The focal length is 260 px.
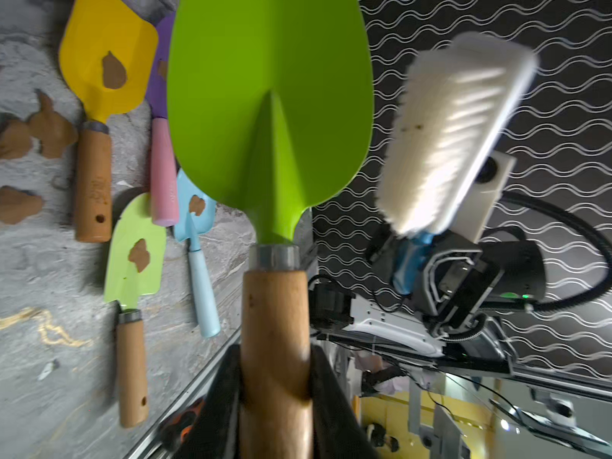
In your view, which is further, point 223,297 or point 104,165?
point 223,297

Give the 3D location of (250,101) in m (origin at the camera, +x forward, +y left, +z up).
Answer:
(0.096, 0.022, 0.047)

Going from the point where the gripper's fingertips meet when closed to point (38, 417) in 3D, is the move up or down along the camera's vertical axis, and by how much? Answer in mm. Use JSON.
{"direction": "down", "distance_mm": 81}

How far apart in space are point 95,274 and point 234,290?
22.1 centimetres

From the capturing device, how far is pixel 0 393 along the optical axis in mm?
152

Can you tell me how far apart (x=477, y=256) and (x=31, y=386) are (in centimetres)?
34.7

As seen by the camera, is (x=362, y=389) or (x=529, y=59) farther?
(x=362, y=389)

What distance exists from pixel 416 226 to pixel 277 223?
0.291 ft

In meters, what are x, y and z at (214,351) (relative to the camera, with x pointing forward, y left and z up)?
(0.364, 0.134, -0.163)

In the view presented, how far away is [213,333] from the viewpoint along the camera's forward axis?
0.315 meters

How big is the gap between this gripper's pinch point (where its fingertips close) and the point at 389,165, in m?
0.097

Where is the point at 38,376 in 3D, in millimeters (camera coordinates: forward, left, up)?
(170, 193, -99)

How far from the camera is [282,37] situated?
3.71 inches

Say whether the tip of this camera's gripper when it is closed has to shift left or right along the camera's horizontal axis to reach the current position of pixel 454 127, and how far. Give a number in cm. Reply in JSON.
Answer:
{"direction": "right", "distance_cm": 6.5}

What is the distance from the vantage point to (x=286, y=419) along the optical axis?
2.86 inches

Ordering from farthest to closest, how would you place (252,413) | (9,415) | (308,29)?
(9,415) → (308,29) → (252,413)

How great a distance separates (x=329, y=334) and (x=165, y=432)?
1.010 feet

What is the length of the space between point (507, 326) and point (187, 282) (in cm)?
79.3

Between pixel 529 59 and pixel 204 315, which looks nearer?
pixel 529 59

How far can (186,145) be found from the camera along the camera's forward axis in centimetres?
9.5

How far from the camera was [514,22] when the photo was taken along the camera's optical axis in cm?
58.6

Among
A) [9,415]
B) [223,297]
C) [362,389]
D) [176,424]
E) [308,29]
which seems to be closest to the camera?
[308,29]

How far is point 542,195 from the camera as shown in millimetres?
632

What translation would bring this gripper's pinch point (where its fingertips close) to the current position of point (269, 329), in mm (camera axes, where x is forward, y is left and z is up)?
(-20, 1, 19)

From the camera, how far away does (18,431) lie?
0.162m

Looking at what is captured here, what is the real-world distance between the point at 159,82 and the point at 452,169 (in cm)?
27.4

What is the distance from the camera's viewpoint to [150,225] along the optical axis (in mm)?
248
